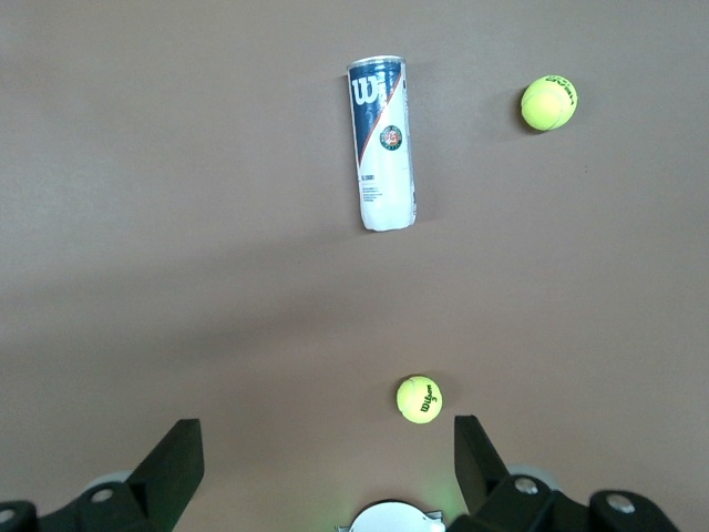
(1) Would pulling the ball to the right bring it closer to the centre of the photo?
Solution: No.
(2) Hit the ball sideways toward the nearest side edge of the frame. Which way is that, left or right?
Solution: Right.
